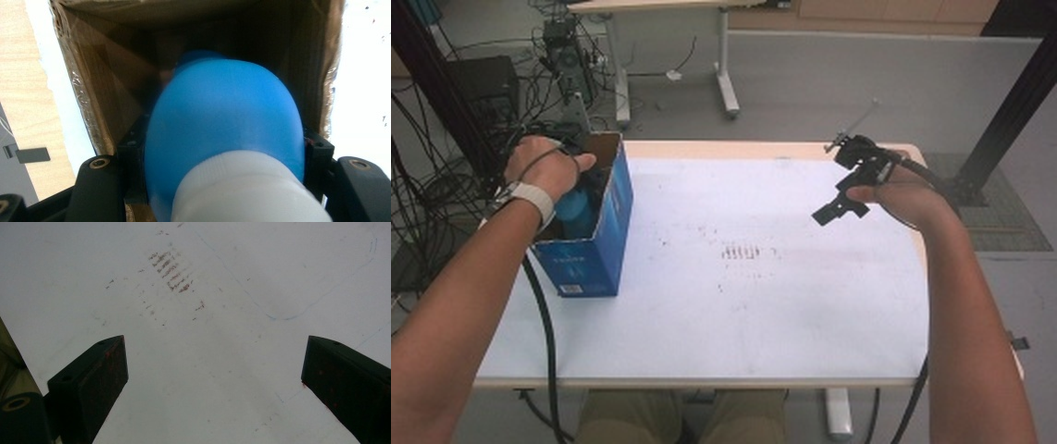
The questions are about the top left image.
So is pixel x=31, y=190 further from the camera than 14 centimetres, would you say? Yep.
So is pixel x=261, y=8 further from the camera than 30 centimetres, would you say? Nope.
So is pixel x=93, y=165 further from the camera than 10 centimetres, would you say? Nope.
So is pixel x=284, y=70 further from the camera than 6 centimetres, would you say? Yep.
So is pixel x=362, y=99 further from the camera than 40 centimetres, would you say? Nope.
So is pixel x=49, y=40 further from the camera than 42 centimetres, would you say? Nope.
